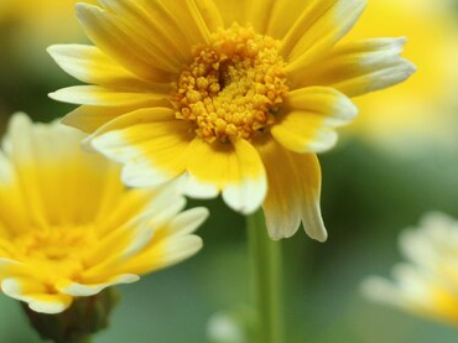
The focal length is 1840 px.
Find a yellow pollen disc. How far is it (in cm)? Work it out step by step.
Location: (232, 86)
Opposite edges: (196, 130), (271, 37)
Size in the image = sqrt((271 - 196)**2 + (130 - 37)**2) = 119 px
Physical size ~ 1.7 cm
Depth = focal length * physical size / size in the image = 1840 * 1.7 / 119 = 26.3 cm
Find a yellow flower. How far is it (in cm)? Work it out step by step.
Location: (225, 65)
Opposite edges: (50, 50), (409, 74)
Size in the image = sqrt((409 - 50)**2 + (74 - 50)**2) = 360 px
Physical size ~ 4.9 cm
Depth = focal length * physical size / size in the image = 1840 * 4.9 / 360 = 25.0 cm
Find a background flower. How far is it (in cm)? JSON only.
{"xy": [45, 221], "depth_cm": 28.3}
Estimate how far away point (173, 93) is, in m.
0.257
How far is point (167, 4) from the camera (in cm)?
25.5
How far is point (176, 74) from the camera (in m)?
0.259
